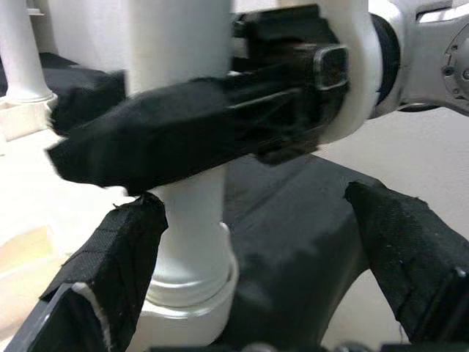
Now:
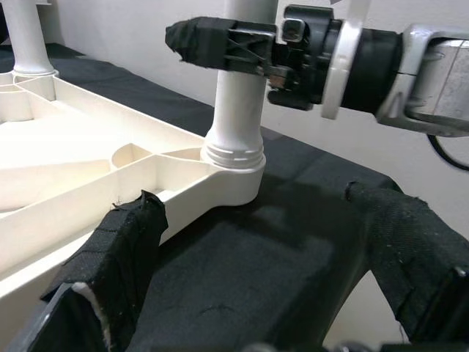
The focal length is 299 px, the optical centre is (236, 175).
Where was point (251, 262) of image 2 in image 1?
hidden
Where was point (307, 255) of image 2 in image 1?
[288, 256]
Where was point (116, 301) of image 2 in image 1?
on the gripper
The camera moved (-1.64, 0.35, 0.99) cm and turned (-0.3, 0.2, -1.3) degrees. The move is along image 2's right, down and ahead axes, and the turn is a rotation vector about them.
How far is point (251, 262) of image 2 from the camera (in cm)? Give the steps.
In image 1: hidden, so can't triangulate
Estimated depth ≈ 23.0 cm
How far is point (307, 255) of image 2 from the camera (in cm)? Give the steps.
In image 1: (288, 256)
Lens distortion: small
Without the rotation = (288, 256) rotated by (0.3, -0.2, 1.3) degrees = (285, 255)
Disparity in x = 285 - 307 = -22 px
Pixels from centre = 285 - 236 = 49 px
Depth = (focal length × move right - pixels from centre × move ahead) / disparity = (299 × (-1.64) - 49 × 0.99) / (-22) = (-490.36 - 48.51) / (-22) = -538.87 / (-22) = 24.5 cm
